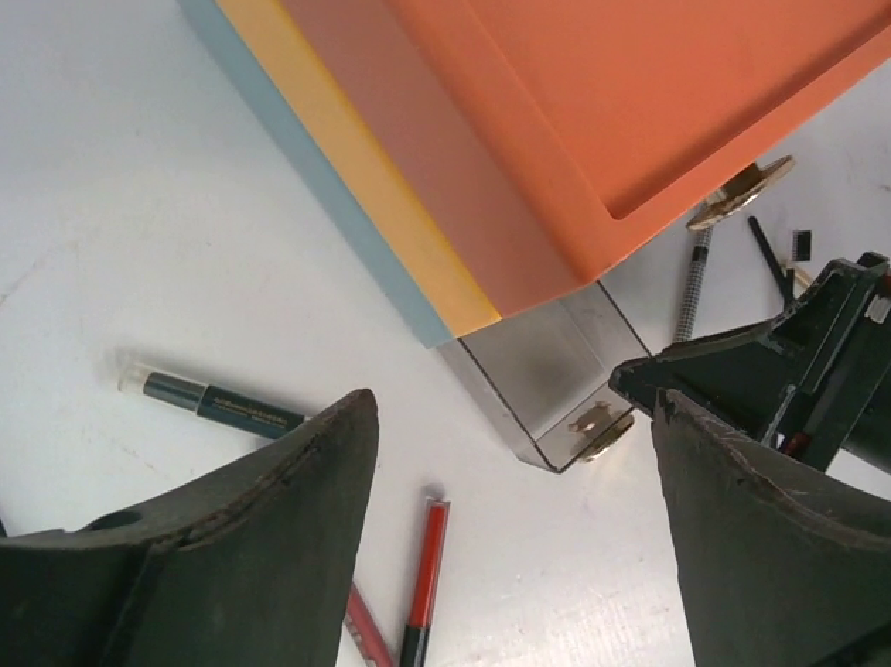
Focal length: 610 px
Input: Taking horizontal pixel position as a number rising toward the right, does the red pencil @ (x=430, y=557) score higher than the dark teal pen @ (x=208, y=400)?
Output: Yes.
Input: If this photo were rotated 180 degrees, would the dark teal pen @ (x=208, y=400) end up left of centre?
Output: No.
